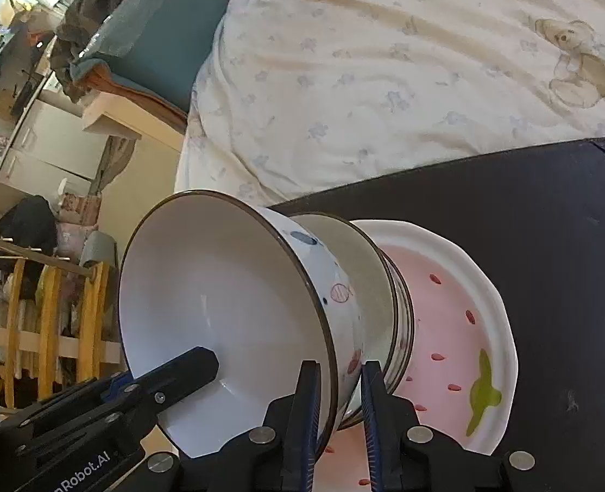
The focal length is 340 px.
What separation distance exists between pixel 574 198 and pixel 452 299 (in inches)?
4.99

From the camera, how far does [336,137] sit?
1.069ft

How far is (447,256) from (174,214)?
0.495 feet

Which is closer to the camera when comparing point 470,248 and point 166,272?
point 166,272

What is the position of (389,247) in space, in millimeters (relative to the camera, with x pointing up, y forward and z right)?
(-1, 216, 57)

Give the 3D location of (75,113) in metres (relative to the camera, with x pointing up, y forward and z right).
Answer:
(1.063, 2.009, -1.761)

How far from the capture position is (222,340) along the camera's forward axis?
15.9 centimetres

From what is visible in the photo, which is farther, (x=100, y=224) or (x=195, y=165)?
(x=100, y=224)

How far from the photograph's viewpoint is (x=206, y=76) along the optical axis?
1.627 ft

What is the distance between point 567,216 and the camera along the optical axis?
7.26 inches

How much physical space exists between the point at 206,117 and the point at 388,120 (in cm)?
27.6

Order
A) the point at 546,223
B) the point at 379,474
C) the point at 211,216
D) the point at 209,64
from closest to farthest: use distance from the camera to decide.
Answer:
1. the point at 379,474
2. the point at 211,216
3. the point at 546,223
4. the point at 209,64

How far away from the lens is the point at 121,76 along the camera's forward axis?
1.336 ft

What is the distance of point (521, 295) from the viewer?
0.622 ft

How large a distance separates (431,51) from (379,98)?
0.265ft

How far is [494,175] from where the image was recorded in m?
0.226

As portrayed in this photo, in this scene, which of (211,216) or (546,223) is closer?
(211,216)

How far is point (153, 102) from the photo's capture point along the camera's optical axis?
46.7cm

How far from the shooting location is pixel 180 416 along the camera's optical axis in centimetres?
13.6

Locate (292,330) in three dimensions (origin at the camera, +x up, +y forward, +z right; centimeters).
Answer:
(-3.7, 14.6, -0.5)

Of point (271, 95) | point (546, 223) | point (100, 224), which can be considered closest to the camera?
point (546, 223)

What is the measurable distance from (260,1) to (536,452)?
0.776m

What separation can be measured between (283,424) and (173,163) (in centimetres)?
158.2
